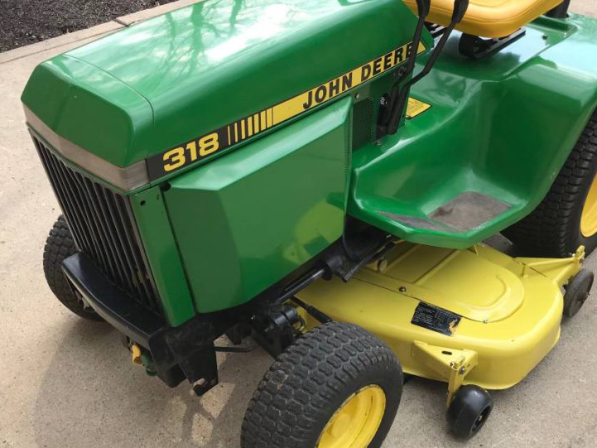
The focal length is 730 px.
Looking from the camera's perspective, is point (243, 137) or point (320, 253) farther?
point (320, 253)

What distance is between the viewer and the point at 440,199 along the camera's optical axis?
7.31 feet

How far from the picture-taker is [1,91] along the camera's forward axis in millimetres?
3826

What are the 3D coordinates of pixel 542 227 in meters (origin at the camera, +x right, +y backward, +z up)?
(0.82, -2.43, -0.01)

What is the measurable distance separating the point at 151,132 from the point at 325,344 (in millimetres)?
673

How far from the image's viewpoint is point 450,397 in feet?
6.77

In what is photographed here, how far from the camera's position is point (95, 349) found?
241 centimetres

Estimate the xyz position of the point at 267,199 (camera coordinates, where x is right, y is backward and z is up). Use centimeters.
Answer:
(-7, -170, 6)

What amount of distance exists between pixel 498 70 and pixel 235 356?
4.09 ft

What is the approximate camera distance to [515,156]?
227cm

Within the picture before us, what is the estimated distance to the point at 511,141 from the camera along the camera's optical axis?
7.46 ft

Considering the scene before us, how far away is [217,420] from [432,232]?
0.83 meters

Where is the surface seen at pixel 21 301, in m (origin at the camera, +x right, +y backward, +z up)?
(-0.98, -2.61, -0.27)

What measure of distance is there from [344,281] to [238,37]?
2.67ft

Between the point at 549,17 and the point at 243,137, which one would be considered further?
the point at 549,17

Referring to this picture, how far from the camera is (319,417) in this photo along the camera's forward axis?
1717 mm

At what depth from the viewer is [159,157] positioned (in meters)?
1.54

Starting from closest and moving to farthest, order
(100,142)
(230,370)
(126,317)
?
1. (100,142)
2. (126,317)
3. (230,370)

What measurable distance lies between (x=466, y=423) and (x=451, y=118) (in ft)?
2.93

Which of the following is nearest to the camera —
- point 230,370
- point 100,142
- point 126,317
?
point 100,142

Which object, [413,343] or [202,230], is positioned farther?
[413,343]

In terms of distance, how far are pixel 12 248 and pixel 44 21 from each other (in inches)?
84.9

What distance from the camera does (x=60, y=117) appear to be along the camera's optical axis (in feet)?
5.31
